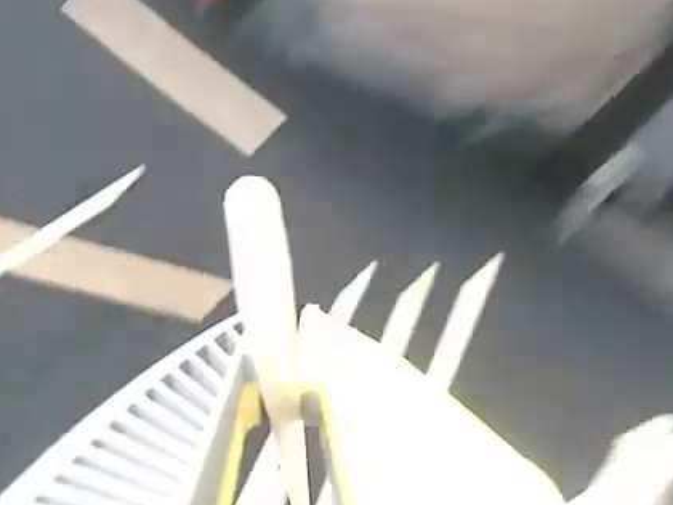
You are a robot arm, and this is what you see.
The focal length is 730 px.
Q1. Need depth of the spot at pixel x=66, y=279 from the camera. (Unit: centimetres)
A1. 37.5 cm

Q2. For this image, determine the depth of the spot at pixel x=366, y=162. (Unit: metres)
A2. 0.480 m

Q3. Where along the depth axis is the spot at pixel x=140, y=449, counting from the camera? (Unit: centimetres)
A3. 9.2 cm

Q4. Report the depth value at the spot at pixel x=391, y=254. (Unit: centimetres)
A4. 44.6 cm

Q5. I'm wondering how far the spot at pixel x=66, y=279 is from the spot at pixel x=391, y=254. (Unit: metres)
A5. 0.187 m

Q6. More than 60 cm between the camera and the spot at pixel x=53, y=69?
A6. no

